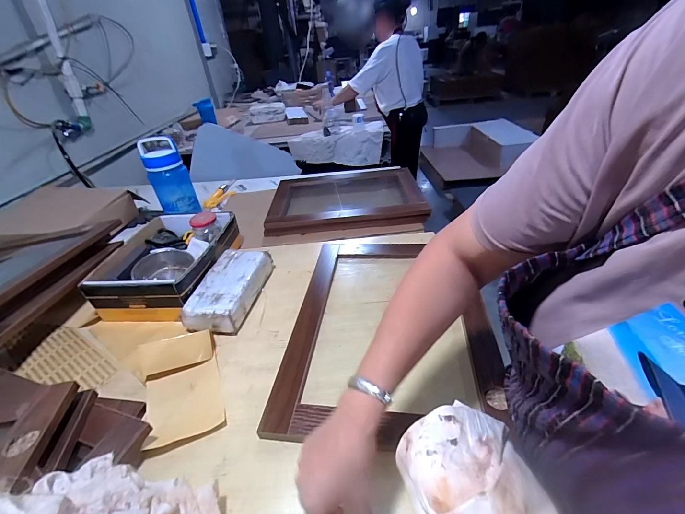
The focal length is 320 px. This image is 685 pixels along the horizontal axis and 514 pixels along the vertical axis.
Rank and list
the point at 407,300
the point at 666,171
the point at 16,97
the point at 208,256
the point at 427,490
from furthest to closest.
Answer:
the point at 16,97, the point at 208,256, the point at 407,300, the point at 427,490, the point at 666,171

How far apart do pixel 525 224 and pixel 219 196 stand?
1.155 m

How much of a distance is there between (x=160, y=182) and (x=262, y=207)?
42.2 centimetres

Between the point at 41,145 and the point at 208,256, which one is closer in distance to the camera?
the point at 208,256

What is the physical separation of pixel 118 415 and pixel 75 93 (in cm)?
155.5

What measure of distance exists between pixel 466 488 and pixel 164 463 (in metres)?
0.394

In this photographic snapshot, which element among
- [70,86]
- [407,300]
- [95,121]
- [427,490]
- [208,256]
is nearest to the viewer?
[427,490]

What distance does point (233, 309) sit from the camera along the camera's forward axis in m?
0.589

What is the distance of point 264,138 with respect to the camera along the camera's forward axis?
1.948 metres

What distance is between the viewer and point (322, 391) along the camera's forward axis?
1.576 ft

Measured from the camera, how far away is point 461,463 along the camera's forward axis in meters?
0.259

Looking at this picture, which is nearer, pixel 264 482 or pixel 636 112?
pixel 636 112

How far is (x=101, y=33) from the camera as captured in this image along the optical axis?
1.725m

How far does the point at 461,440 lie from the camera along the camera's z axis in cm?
27.5

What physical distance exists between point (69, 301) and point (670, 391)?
3.198 ft

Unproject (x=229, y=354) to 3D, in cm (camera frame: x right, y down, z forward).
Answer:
(-20.5, 17.6, 57.1)

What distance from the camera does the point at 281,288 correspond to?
0.712 metres

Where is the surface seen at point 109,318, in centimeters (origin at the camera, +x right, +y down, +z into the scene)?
(-49.5, 12.9, 66.9)

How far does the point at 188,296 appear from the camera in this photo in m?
0.630

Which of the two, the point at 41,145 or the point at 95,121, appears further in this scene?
the point at 95,121

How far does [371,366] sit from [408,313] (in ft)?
0.226

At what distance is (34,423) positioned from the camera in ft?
1.297

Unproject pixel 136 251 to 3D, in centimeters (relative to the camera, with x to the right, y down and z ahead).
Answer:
(-49.3, -1.5, 75.5)
